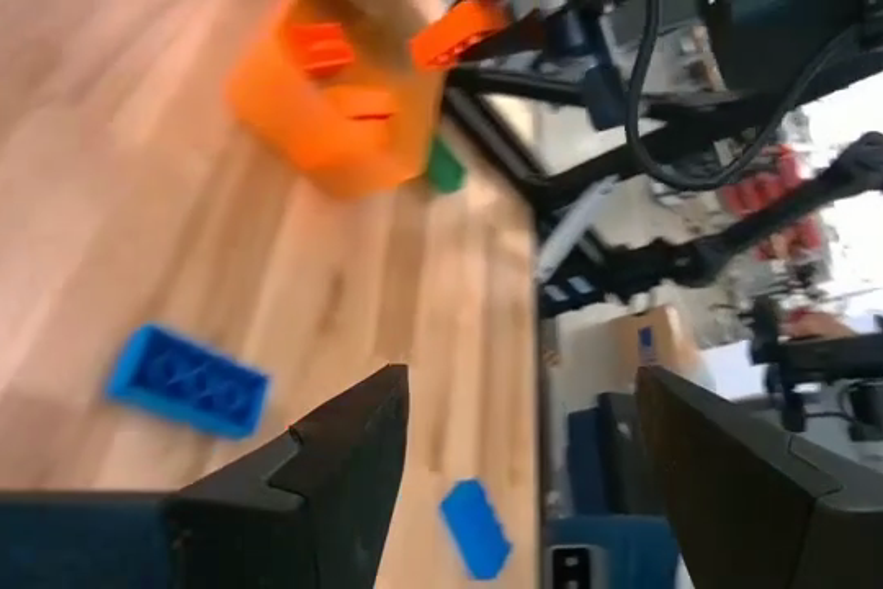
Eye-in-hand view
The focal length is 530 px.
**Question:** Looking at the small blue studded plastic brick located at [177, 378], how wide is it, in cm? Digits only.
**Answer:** 3.5

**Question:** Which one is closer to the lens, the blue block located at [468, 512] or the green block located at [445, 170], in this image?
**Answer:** blue block

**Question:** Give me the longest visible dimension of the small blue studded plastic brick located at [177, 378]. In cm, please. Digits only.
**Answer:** 6.7

